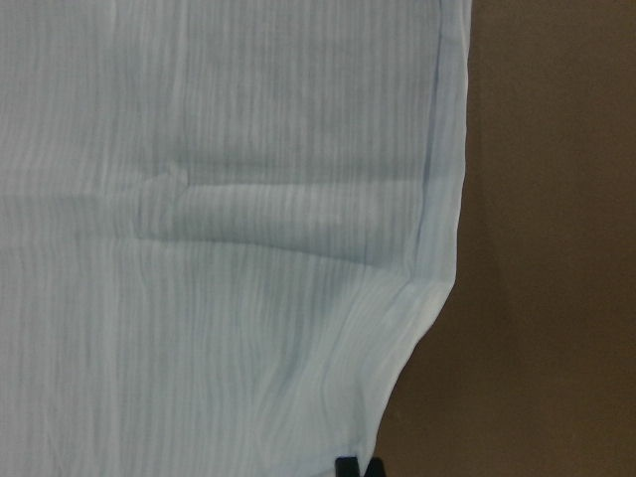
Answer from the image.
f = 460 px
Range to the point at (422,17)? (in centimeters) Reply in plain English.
21.0 cm, roughly.

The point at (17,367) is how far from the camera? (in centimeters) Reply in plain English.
It's roughly 21.9 cm from the lens.

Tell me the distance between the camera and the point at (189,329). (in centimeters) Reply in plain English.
I'd estimate 21.3 cm.

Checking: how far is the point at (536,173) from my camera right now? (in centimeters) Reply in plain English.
I'd say 20.4 cm.

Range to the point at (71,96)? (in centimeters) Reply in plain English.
Depth: 22.1 cm.

